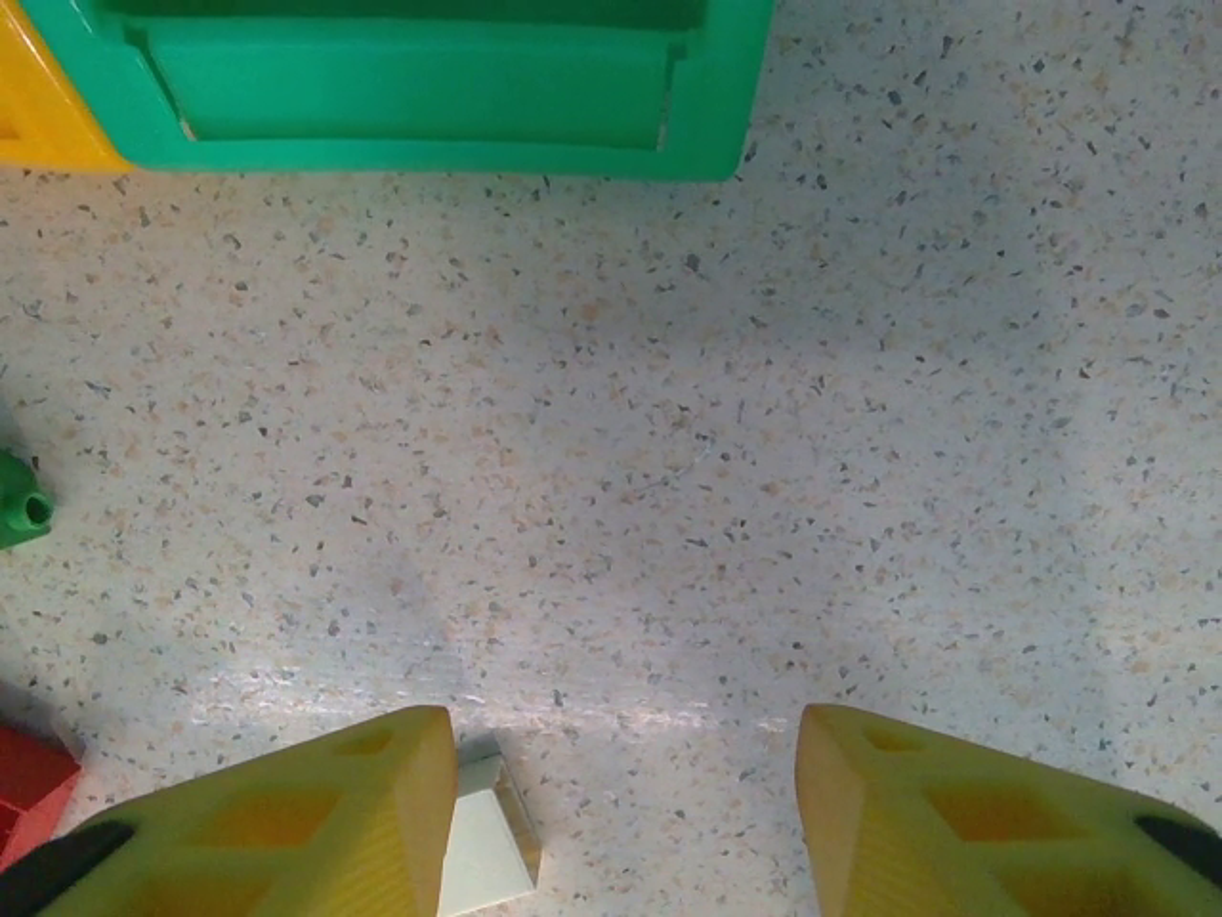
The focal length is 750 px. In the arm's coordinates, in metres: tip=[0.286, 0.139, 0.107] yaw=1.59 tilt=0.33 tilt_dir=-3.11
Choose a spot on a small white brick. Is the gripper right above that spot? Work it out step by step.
Small white brick: at (489, 841)
Going straight down, the gripper lands at: (624, 553)
Gap right in the image ≈ -0.035 m
Gap up in the image ≈ -0.071 m
Image right, in the arm's axes = (cos(yaw), sin(yaw)) = (cos(1.59), sin(1.59)) = (-0.019, 1.000)
Image up, in the arm's axes = (-sin(yaw), cos(yaw)) = (-1.000, -0.019)
Move = gap right · image right + gap up · image up = -0.035 · (-0.019, 1.000) + (-0.071) · (-1.000, -0.019) = (0.072, -0.034) m
Goal = tip + move = (0.286, 0.139) + (0.072, -0.034) = (0.358, 0.105) m
Distance to move = √(0.072² + (-0.034)²) = 0.080 m
Lined up (within 0.02 m)? 0.080 ≥ 0.02, so no
